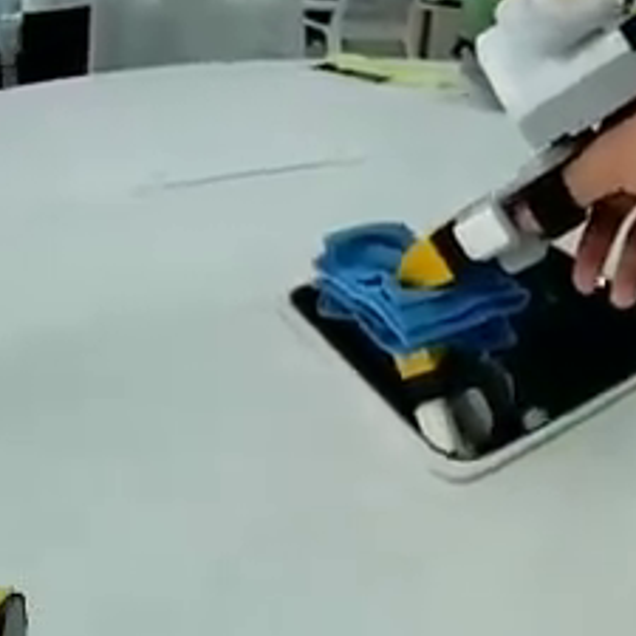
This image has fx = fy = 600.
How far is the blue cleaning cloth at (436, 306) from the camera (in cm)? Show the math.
True size ≈ 12.4 cm
Opposite edges: (321, 256), (513, 340)
Apparent size = sqrt((513 - 321)^2 + (340 - 256)^2) = 210 px
Depth = focal length * true size / apparent size = 600 * 12.4 / 210 = 35.4 cm
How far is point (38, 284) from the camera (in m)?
0.353
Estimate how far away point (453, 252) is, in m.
0.312
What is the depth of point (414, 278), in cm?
33.7
